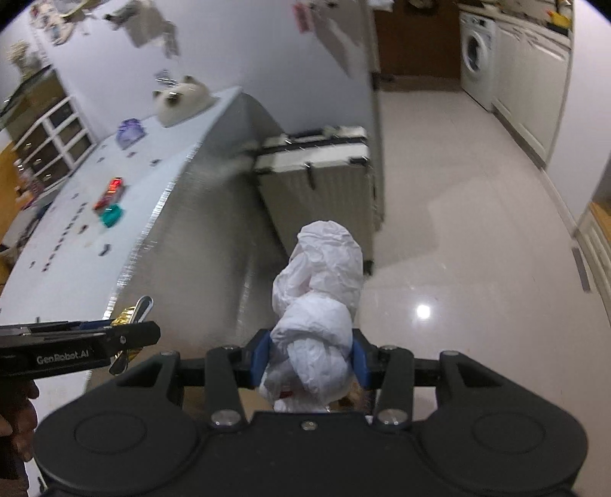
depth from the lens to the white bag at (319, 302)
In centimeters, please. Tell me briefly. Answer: Depth: 13.1 cm.
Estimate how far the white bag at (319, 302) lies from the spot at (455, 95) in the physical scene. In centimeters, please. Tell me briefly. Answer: It comes to 281.7 cm.
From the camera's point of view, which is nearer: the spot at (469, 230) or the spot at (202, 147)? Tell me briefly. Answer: The spot at (202, 147), it seems.
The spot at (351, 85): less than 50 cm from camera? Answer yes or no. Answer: No
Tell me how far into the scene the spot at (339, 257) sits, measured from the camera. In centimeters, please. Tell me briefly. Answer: 14.5 cm.
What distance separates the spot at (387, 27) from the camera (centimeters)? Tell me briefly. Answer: Estimated at 191.2 cm.
